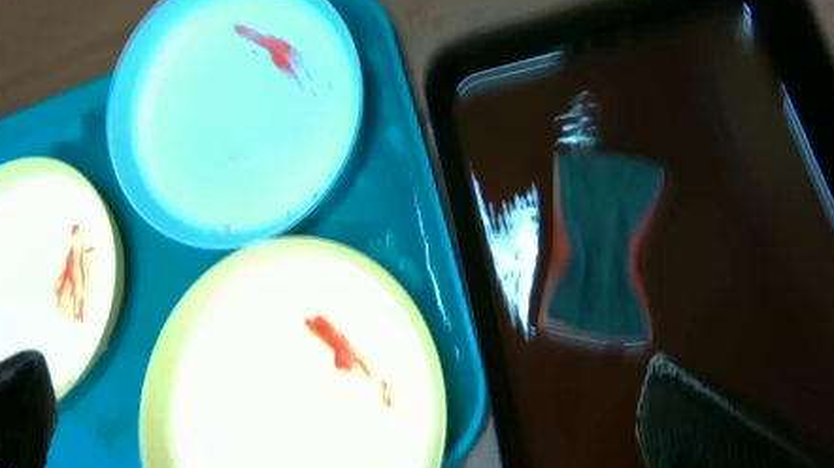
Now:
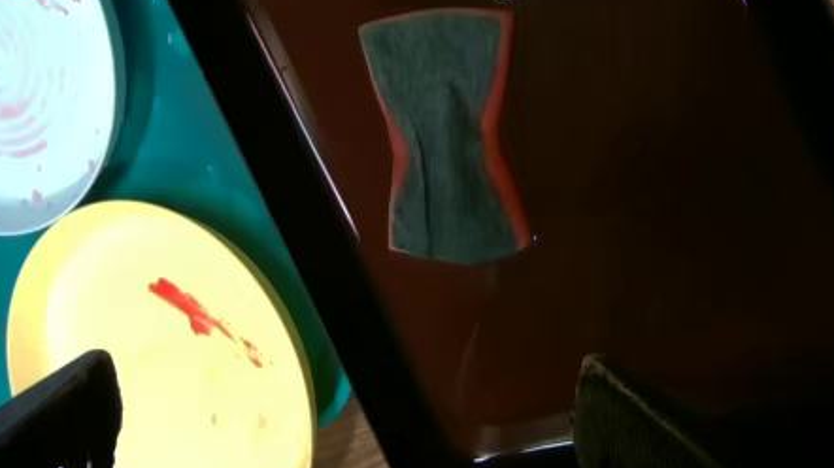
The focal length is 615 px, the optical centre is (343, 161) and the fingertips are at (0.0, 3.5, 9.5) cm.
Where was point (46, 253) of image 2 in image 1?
[223, 272]
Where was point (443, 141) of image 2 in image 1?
[609, 244]
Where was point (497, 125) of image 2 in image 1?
[642, 247]
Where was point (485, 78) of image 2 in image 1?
[644, 207]
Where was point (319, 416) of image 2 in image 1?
[446, 456]
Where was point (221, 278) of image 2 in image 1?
[379, 322]
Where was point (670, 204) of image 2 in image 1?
[766, 338]
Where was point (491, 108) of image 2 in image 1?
[639, 231]
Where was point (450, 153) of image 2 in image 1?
[612, 255]
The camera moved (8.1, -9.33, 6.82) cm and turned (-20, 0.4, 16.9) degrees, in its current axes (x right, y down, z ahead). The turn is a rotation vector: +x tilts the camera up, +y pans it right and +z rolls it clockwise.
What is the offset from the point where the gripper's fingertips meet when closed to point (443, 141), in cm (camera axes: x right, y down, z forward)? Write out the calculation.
Same point in image 1: (609, 244)
Lens distortion: small
Without the rotation = (609, 244) rotated by (20, -0.4, -16.9) degrees = (594, -54)
Disparity in y = -54 − 141 = -195 px
Pixels from centre = -54 − 161 = -215 px
Depth = (focal length × move down − pixels from centre × move ahead) / disparity = (615 × (-9.33) − (-215) × 6.82) / (-195) = (-5737.95 − (-1466.3)) / (-195) = -4271.65 / (-195) = 21.9 cm
Right of the camera = (x − centre x) × depth / focal length = (443 − 343) × 21.9 / 615 = 3.6 cm
Down from the camera = (y − centre y) × depth / focal length = (141 − 161) × 21.9 / 615 = -0.7 cm
From the fingertips = (right, down, depth) − fingertips = (3.6, -0.7, 21.9) − (0.0, 3.5, 9.5) = (3.6, -4.2, 12.4) cm
Between the fingers? no
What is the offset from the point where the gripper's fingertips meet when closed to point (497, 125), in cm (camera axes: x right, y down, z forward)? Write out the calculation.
Same point in image 1: (642, 247)
Lens distortion: small
Without the rotation = (642, 247) rotated by (20, -0.4, -16.9) degrees = (628, -62)
Disparity in y = -62 − 125 = -187 px
Pixels from centre = -62 − 161 = -223 px
Depth = (focal length × move down − pixels from centre × move ahead) / disparity = (615 × (-9.33) − (-223) × 6.82) / (-187) = (-5737.95 − (-1520.86)) / (-187) = -4217.09 / (-187) = 22.6 cm
Right of the camera = (x − centre x) × depth / focal length = (497 − 343) × 22.6 / 615 = 5.7 cm
Down from the camera = (y − centre y) × depth / focal length = (125 − 161) × 22.6 / 615 = -1.3 cm
From the fingertips = (right, down, depth) − fingertips = (5.7, -1.3, 22.6) − (0.0, 3.5, 9.5) = (5.7, -4.8, 13.1) cm
Between the fingers? no
